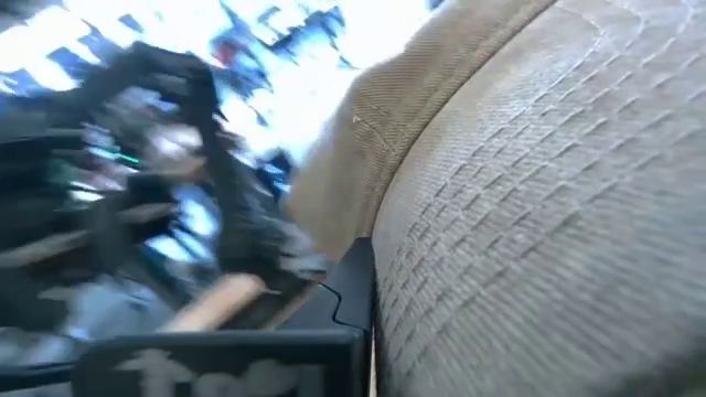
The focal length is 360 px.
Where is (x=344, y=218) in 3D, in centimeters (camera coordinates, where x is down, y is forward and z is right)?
(0.7, 12.6, -0.3)

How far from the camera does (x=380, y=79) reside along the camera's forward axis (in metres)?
0.11

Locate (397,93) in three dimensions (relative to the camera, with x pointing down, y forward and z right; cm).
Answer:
(-3.2, 10.8, 1.4)

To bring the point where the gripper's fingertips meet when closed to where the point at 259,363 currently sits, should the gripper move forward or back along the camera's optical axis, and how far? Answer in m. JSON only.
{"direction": "back", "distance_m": 0.075}

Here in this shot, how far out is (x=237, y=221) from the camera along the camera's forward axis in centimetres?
51.0

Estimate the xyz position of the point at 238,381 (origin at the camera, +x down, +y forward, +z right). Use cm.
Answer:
(1.8, 3.5, -1.1)

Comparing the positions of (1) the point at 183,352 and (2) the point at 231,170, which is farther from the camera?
(2) the point at 231,170

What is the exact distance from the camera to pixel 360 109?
11.5 centimetres

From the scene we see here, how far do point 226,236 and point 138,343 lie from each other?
50.0cm

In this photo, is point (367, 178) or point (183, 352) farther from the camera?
point (367, 178)

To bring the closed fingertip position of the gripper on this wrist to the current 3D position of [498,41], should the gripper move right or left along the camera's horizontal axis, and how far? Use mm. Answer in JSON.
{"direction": "right", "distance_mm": 28}

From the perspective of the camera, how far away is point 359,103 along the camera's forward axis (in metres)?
0.12

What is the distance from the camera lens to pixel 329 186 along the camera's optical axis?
0.13 m

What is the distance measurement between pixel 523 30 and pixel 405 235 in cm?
6.1

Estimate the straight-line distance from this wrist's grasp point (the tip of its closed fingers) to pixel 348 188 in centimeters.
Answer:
2.9

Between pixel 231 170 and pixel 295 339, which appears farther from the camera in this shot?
pixel 231 170

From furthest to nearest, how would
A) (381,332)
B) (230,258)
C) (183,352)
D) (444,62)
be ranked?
(230,258)
(444,62)
(381,332)
(183,352)

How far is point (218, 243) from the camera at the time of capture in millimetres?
507

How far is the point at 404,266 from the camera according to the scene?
79 mm

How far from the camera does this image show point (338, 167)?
0.12 m

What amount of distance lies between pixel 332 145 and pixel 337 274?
2.24 inches

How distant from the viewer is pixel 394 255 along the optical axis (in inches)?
3.36

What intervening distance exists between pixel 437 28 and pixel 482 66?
19mm

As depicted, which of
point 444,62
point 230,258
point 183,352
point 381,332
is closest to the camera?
point 183,352

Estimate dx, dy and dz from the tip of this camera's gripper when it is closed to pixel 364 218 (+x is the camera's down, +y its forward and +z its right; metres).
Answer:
(-0.012, 0.009, -0.007)

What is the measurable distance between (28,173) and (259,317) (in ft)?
1.39

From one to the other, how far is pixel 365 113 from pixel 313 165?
0.03m
